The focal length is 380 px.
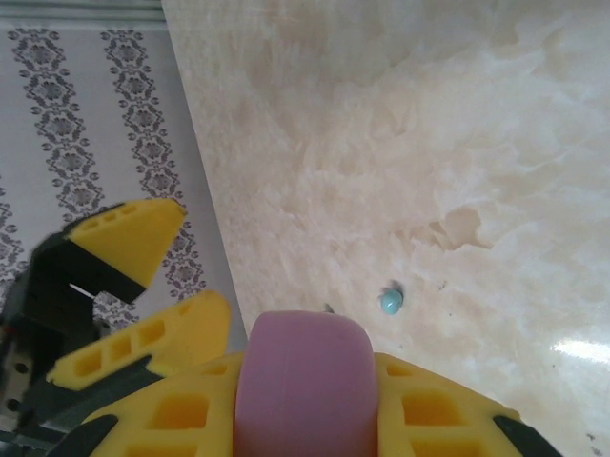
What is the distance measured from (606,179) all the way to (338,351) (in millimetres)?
161

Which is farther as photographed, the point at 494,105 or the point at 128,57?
the point at 128,57

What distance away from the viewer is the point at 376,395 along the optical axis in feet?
0.24

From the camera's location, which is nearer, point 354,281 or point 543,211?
point 543,211

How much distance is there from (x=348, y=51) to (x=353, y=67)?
0.01 metres

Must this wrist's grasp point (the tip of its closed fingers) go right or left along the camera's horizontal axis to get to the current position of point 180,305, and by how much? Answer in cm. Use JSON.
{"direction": "left", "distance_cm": 5.1}

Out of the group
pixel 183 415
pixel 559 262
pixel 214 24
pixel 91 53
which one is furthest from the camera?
pixel 91 53

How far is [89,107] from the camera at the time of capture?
64.6 centimetres

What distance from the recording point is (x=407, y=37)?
0.23 m

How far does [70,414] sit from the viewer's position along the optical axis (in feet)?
0.45

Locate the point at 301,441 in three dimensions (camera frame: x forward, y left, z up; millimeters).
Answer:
(67, 1, -37)

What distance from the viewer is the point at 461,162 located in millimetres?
224

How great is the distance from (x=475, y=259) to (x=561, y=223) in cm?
5.7

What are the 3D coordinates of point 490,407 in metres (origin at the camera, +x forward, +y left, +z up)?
(0.066, -0.033, -0.031)

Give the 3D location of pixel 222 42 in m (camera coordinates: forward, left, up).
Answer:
(0.469, 0.104, 0.240)

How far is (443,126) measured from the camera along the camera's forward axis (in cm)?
22.8

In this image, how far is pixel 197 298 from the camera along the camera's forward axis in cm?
15.0

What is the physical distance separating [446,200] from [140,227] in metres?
0.19

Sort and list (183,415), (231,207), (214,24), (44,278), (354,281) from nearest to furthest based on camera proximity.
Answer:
(183,415), (44,278), (354,281), (214,24), (231,207)

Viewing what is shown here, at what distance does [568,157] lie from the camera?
0.572ft

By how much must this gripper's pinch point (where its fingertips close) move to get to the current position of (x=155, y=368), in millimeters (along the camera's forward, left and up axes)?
(40, 54, -13)

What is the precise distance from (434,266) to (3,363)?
0.825ft

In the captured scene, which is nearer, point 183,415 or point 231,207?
point 183,415

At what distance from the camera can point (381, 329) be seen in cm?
33.6

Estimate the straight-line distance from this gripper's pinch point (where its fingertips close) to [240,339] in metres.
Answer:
0.71

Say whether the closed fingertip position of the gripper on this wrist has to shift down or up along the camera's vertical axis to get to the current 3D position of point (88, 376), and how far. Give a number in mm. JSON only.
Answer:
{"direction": "down", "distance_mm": 20}

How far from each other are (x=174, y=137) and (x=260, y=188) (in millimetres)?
326
